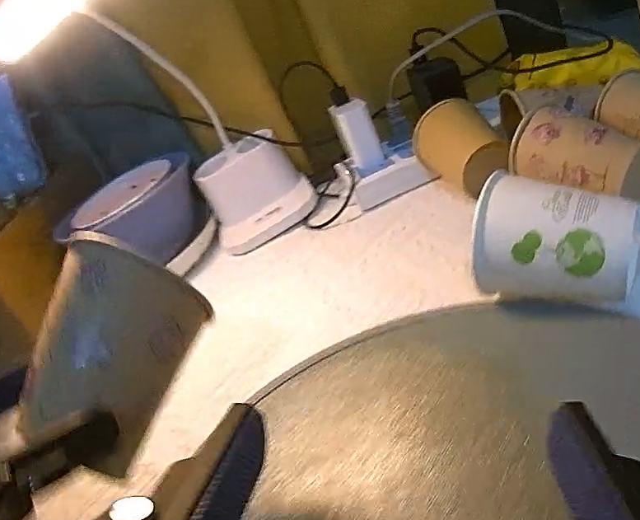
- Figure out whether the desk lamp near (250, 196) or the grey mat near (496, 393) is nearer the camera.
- The grey mat
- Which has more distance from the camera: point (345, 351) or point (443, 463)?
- Point (345, 351)
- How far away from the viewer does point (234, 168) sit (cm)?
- 48.4 centimetres
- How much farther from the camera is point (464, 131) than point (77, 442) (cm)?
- 21.6 centimetres
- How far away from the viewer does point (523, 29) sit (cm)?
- 42.7 centimetres
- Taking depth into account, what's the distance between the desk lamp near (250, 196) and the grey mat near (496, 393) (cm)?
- 33.5 centimetres
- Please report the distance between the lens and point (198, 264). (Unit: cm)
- 49.7 centimetres
